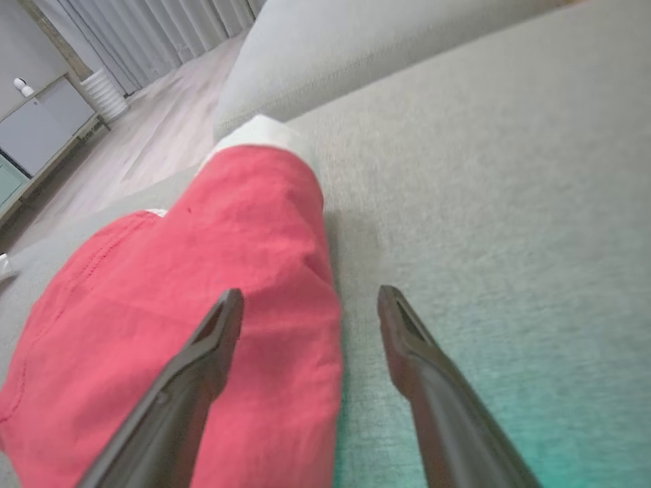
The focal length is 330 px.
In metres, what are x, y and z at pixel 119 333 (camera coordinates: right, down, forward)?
(-0.077, 0.033, 0.118)

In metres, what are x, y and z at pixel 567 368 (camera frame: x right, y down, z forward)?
(0.073, 0.037, 0.100)

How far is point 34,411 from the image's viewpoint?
0.380ft

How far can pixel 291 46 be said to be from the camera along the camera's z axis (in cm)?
57.7

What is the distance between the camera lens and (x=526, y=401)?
0.322 feet

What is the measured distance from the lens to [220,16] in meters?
3.216

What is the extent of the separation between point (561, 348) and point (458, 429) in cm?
6.4

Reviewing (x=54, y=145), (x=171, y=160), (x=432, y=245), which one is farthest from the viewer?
(x=54, y=145)

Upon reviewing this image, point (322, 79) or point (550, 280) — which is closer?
point (550, 280)

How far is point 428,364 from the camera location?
3.01 inches

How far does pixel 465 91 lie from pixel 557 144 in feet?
0.279

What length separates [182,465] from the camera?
60 mm

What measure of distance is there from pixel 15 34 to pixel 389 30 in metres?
3.527

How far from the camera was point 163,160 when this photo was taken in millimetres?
1640

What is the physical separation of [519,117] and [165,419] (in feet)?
0.680

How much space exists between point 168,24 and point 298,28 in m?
3.455

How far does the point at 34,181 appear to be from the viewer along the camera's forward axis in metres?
1.981

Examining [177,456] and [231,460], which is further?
[231,460]

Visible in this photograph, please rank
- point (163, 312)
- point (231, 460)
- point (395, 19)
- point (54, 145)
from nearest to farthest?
point (231, 460) < point (163, 312) < point (395, 19) < point (54, 145)

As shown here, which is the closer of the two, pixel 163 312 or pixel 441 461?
pixel 441 461

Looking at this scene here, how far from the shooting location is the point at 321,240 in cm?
13.9

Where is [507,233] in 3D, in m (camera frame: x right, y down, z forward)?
(0.072, -0.004, 0.137)

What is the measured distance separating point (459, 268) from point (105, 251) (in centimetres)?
16.9
